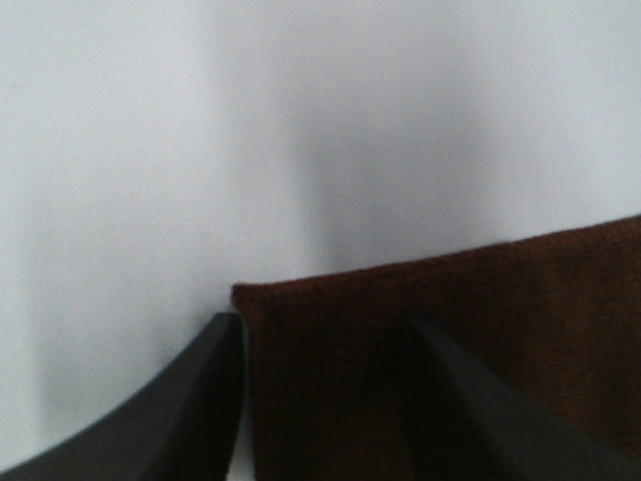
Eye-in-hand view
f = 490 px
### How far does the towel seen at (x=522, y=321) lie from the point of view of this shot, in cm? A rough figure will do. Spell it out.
thirteen centimetres

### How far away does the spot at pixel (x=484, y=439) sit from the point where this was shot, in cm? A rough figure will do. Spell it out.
seven centimetres

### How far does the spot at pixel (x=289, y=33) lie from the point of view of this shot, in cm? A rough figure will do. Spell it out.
fourteen centimetres

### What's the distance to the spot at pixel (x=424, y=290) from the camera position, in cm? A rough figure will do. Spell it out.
thirteen centimetres

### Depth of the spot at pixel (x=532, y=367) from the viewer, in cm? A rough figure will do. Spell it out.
thirteen centimetres

